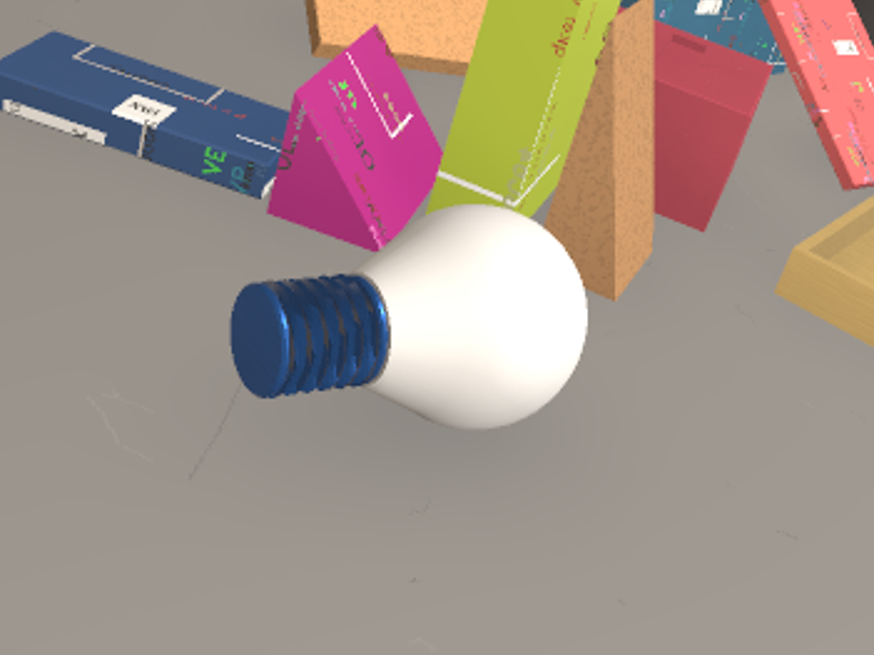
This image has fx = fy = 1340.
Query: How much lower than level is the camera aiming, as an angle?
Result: 30 degrees
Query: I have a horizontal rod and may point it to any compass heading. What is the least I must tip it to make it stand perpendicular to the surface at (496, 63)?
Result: 0 degrees
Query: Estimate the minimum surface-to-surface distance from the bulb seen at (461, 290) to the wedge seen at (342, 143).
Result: 5.1 centimetres
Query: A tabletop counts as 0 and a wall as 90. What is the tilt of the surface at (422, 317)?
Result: 55 degrees
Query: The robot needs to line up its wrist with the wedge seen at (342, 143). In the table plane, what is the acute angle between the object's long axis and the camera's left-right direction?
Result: 75 degrees
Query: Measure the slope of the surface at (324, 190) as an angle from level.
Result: 90 degrees
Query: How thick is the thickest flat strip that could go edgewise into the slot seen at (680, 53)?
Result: 1.4 centimetres
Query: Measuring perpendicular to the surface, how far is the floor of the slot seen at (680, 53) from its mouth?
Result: 0.3 centimetres
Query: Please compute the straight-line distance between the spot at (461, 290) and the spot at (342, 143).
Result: 11.4 centimetres
